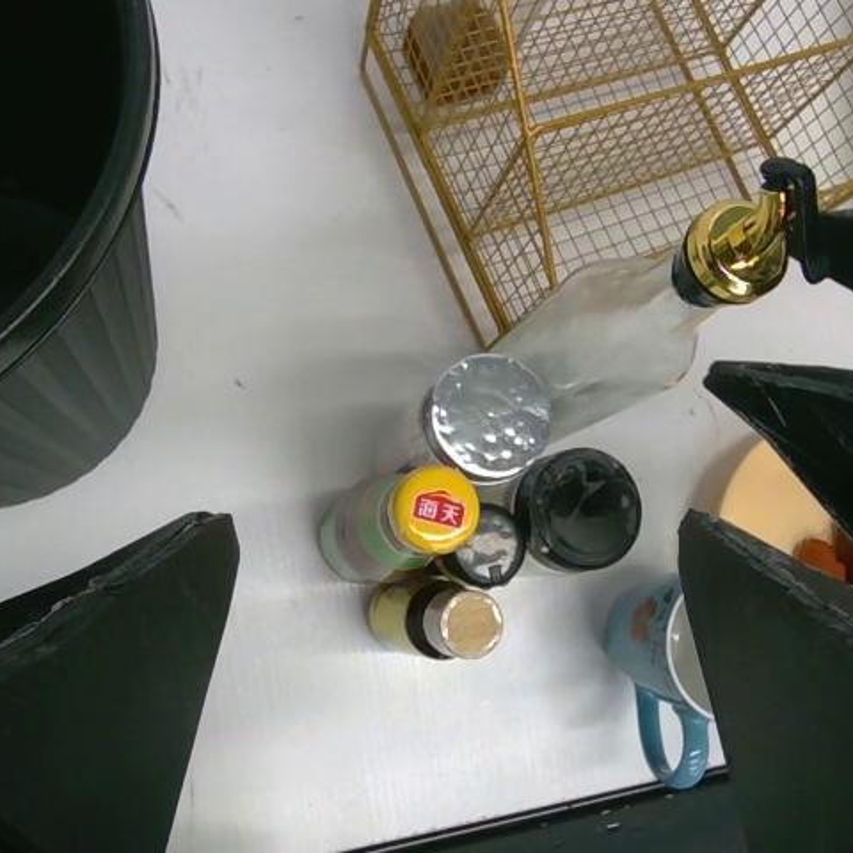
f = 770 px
After spinning the image a half circle, would the blue mug lie left or right of centre?
left
If the silver-lidded jar at (475, 427) is nudged a bit to the right in the camera view, does the horizontal gap between it and the blue mug shrink?
yes
With a dark bar growing down from the image's top, would the blue mug stay uncovered longer than the black-lidded jar at (580, 493)?
yes
Plotting raw top-origin pixel (x, y) centers on a standard y-up chart, which point sits nearer the chart's bottom, the blue mug or the black-lidded jar at (580, 493)?
the black-lidded jar
